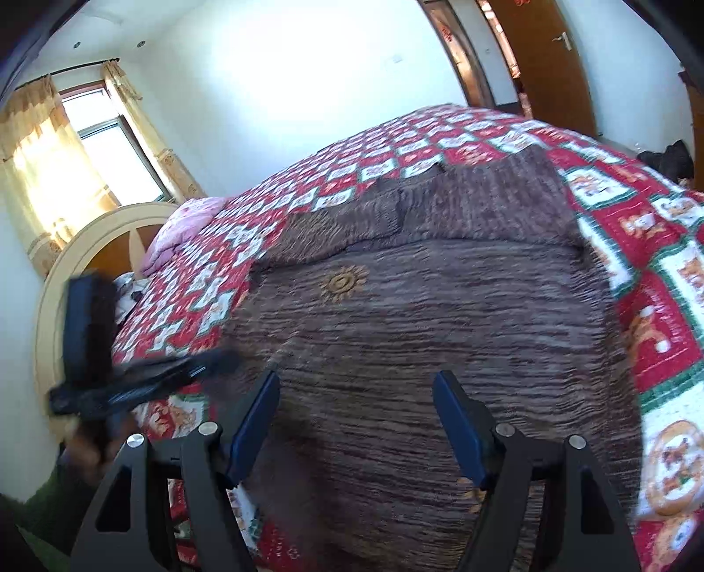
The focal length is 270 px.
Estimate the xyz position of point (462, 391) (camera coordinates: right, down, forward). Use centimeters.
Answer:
(4.0, 3.3, 9.1)

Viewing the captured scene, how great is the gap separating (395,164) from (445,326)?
1.475 ft

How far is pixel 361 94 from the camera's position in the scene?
5.830 ft

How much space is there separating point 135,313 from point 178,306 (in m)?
0.570

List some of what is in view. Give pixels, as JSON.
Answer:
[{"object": "wooden door", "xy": [541, 57]}, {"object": "headboard", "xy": [66, 273]}]

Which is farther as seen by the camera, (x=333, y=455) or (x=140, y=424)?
(x=140, y=424)

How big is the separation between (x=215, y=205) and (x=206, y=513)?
1.747 metres

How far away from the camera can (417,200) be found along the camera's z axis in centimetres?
31.3

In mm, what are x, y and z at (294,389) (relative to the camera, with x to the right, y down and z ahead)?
(-51, 73, 217)

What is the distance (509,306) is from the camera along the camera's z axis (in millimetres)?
172

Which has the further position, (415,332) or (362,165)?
(362,165)

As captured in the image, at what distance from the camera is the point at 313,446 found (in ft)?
0.591

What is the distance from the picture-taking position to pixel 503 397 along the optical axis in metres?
0.142

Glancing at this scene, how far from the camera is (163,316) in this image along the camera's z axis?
0.537m

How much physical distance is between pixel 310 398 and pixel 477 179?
309 millimetres

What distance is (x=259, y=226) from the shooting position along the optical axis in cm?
65.5

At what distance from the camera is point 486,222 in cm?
23.0

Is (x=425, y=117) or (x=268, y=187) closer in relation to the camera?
(x=425, y=117)
